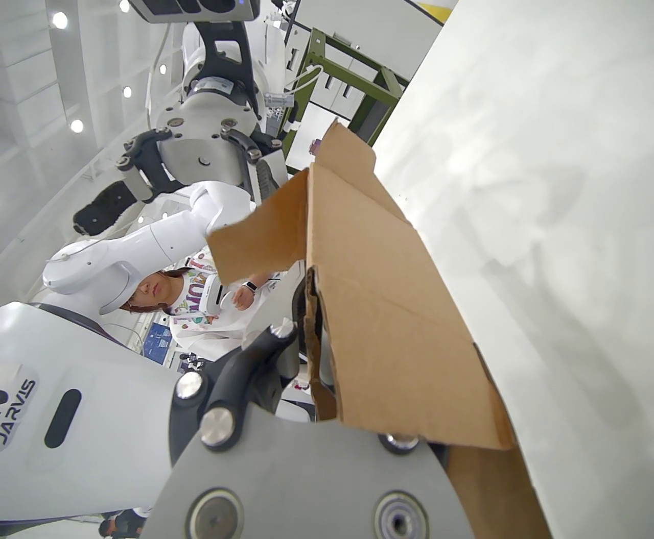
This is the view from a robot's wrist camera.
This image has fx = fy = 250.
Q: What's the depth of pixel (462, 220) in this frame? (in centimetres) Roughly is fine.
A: 27 centimetres.
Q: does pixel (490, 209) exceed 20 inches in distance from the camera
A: Nope.
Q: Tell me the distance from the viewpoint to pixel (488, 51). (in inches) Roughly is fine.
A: 11 inches.
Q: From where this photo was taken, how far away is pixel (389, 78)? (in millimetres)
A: 793 millimetres.
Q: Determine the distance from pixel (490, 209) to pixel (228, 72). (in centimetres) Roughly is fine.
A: 27 centimetres.
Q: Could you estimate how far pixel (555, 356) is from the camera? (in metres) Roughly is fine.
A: 0.16 metres.
